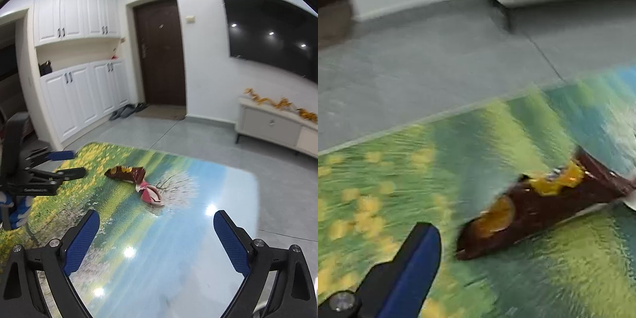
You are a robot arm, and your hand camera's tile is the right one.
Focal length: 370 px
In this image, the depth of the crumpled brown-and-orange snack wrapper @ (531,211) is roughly 207 mm.
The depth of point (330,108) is 1202 mm.
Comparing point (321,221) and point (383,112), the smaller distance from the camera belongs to point (321,221).
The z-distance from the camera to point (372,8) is 1515 mm.
